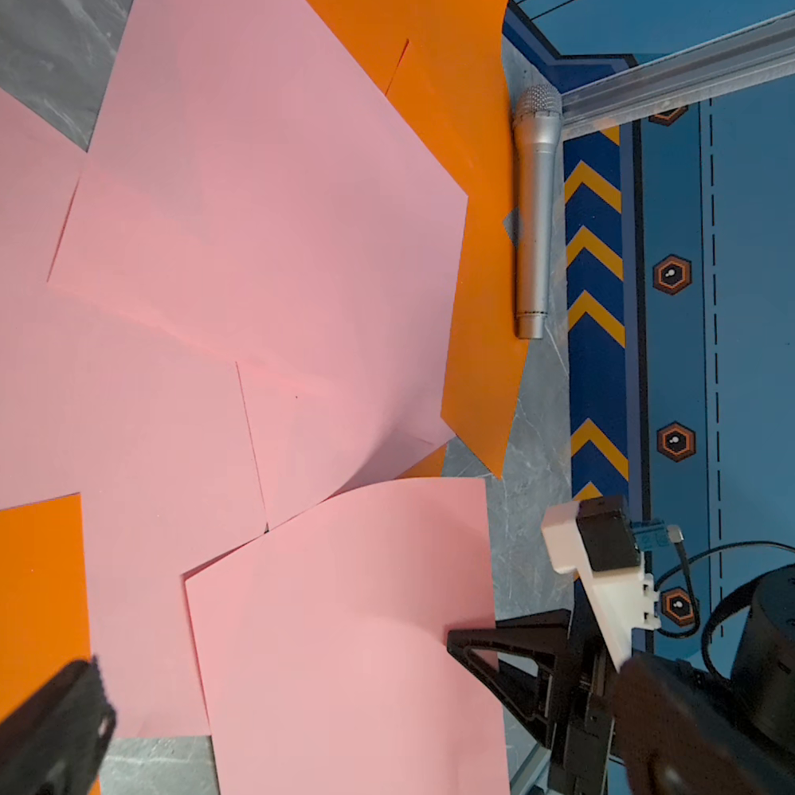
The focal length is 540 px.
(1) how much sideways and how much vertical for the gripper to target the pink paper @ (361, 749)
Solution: left by 0.1 inches; down by 10.7 inches
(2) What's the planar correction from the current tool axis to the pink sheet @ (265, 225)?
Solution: left by 2.1 inches; up by 1.1 inches
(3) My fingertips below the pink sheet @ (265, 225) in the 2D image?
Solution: yes
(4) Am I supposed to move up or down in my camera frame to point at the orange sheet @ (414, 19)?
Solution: up
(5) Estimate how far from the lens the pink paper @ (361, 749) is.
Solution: around 13.9 inches
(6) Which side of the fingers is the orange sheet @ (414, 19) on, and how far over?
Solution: right by 1.6 inches
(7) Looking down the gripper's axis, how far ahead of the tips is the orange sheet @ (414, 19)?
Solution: around 16.7 inches
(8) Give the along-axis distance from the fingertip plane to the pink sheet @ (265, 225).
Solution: around 9.5 inches
